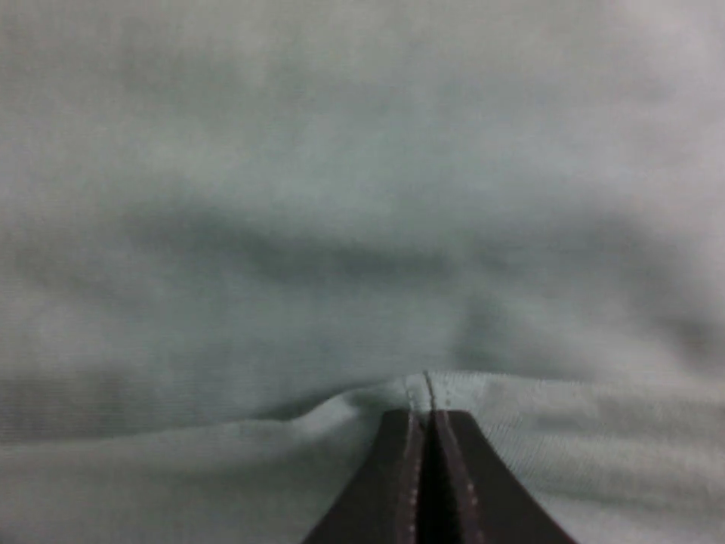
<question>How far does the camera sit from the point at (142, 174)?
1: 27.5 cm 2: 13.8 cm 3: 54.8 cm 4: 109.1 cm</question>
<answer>2: 13.8 cm</answer>
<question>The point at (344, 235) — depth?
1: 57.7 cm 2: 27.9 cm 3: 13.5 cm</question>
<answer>3: 13.5 cm</answer>
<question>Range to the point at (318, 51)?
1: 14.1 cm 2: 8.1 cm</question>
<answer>1: 14.1 cm</answer>
